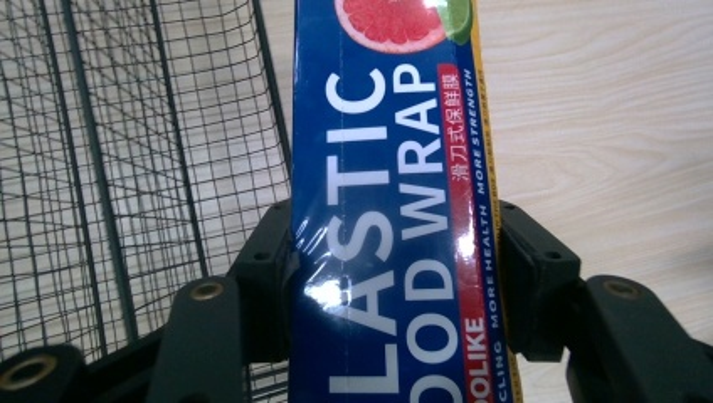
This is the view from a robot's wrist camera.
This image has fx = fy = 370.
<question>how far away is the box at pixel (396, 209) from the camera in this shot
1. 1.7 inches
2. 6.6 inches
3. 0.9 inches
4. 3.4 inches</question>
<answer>4</answer>
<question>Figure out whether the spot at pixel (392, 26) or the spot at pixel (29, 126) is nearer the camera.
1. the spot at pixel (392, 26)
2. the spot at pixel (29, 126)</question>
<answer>1</answer>
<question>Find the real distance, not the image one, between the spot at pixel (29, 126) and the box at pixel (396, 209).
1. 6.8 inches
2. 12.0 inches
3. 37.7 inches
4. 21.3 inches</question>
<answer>2</answer>
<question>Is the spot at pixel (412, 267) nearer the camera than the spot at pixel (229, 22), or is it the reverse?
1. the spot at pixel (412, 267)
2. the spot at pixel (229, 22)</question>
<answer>1</answer>
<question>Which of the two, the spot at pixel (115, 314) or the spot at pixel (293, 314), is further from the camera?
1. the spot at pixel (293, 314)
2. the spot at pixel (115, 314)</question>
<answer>2</answer>
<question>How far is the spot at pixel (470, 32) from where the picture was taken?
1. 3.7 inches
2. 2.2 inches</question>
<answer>1</answer>
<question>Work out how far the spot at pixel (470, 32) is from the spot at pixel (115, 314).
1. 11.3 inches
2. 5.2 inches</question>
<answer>1</answer>
